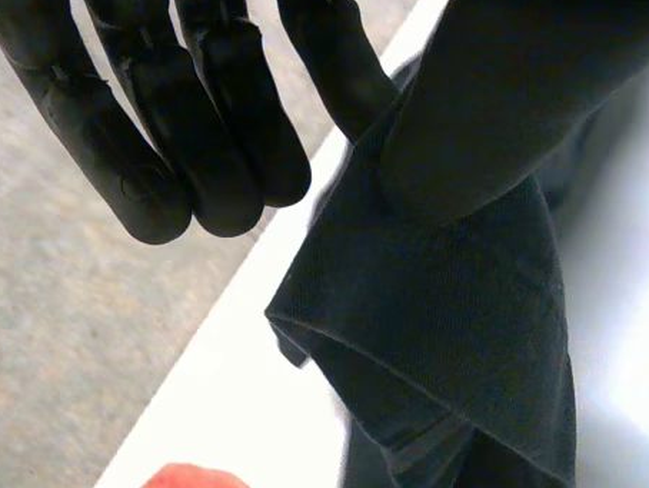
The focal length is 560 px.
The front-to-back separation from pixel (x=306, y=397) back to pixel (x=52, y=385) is 18.7 centimeters.
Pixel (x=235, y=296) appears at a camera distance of 65.3 centimeters.
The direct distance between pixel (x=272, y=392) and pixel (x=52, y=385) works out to 30.2 centimeters.
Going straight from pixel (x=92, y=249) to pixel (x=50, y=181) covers 8.6 centimeters.
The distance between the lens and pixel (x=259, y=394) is 46.0 centimeters.
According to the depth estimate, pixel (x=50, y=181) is 58.6 centimeters from the camera.
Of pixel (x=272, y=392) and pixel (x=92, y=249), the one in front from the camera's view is pixel (x=272, y=392).
